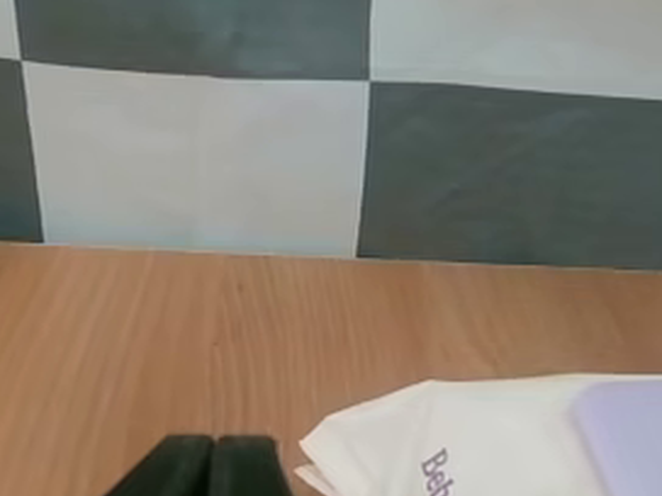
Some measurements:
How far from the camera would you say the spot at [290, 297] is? The spot at [290, 297] sits about 16.0 in away.
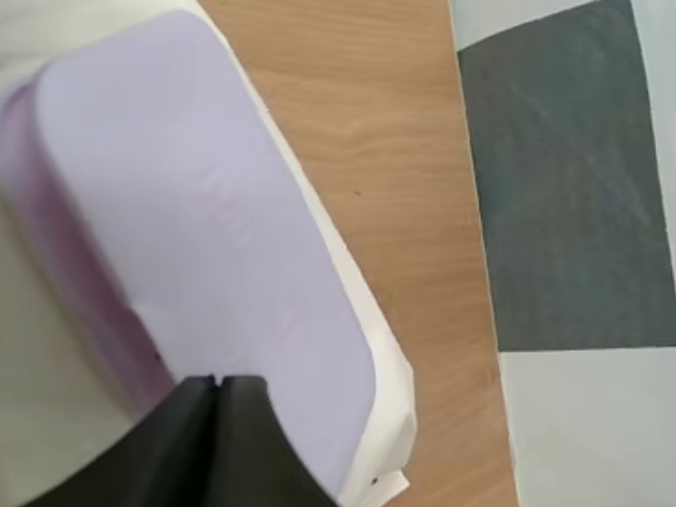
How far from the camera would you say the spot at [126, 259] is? The spot at [126, 259] sits about 4.6 in away.
